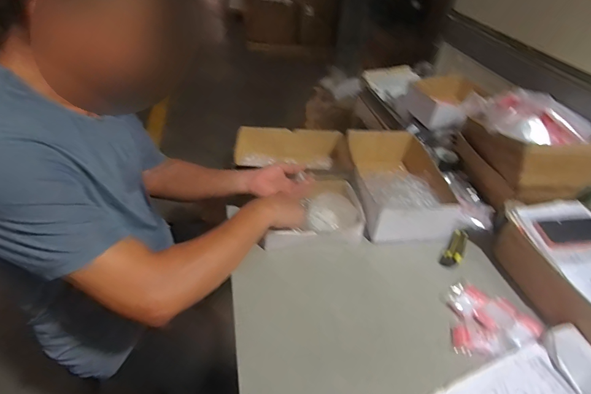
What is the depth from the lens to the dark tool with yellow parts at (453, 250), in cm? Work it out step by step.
Edge pixels: (464, 230), (445, 267)
True size across the line of sight ≈ 10.2 cm
Size in pixels = √((464 − 445)² + (267 − 230)²) = 42 px
Focal length ≈ 370 px
Distance from the camera = focal length × true size / size in pixels = 370 × 10.2 / 42 = 89.9 cm
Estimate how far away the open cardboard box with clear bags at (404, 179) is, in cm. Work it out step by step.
Edge pixels: (348, 131), (461, 225)
True size across the line of sight ≈ 41.0 cm
Size in pixels = √((461 − 348)² + (225 − 131)²) = 147 px
Distance from the camera = focal length × true size / size in pixels = 370 × 41.0 / 147 = 103.2 cm
